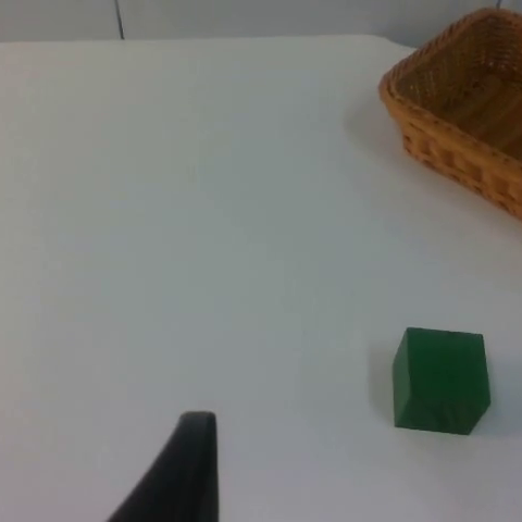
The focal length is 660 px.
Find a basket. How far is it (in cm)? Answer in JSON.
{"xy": [484, 102], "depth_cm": 63.5}
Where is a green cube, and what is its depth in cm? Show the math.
Location: (440, 369)
Endpoints: (437, 430), (446, 332)
Size in pixels = sqrt((446 - 437)**2 + (430 - 332)**2) = 98 px
Actual size ~ 6.4 cm
Depth = focal length * actual size / size in pixels = 660 * 6.4 / 98 = 43.1 cm
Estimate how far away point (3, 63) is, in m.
0.692
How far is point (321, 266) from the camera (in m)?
0.527
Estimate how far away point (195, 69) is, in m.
0.685
